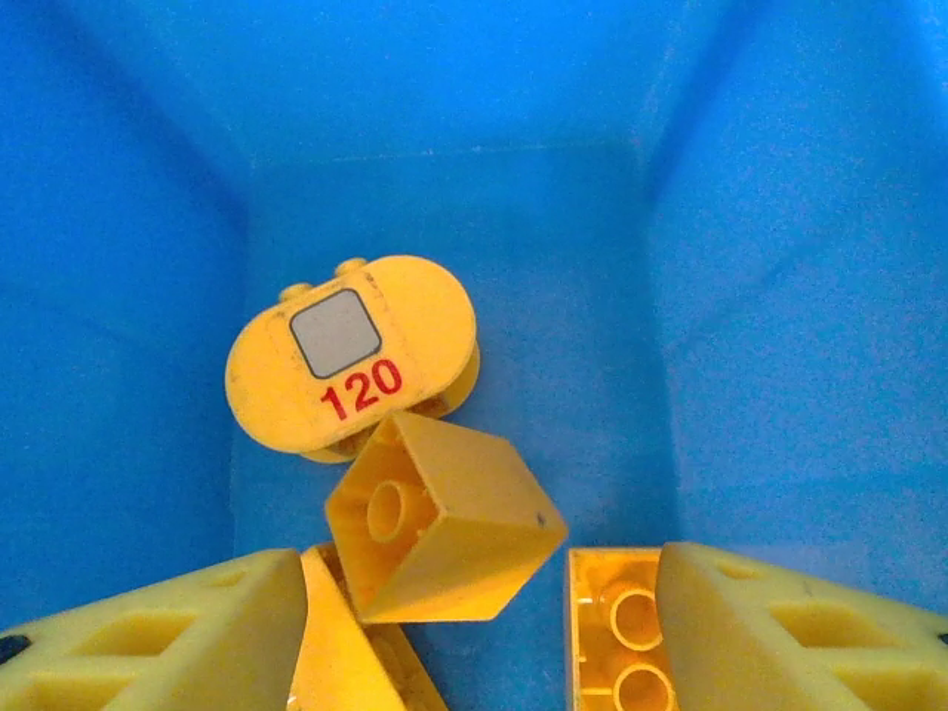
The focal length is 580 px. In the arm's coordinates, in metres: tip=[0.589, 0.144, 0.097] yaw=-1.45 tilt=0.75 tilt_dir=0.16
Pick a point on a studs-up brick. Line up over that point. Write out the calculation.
Studs-up brick: pixel (621, 628)
Going straight down, the gripper lands at: (490, 560)
Error right in the image ≈ 0.030 m
Error up in the image ≈ -0.015 m
Image right, in the arm's axes = (cos(yaw), sin(yaw)) = (cos(-1.45), sin(-1.45)) = (0.121, -0.993)
Image up, in the arm's axes = (-sin(yaw), cos(yaw)) = (0.993, 0.121)
Move = error right · image right + error up · image up = 0.030 · (0.121, -0.993) + (-0.015) · (0.993, 0.121) = (-0.011, -0.032) m
Target = tip + move = (0.589, 0.144) + (-0.011, -0.032) = (0.578, 0.112) m
Distance to move = √((-0.011)² + (-0.032)²) = 0.034 m
Already lined up (within 0.02 m)? 0.034 ≥ 0.02, so no
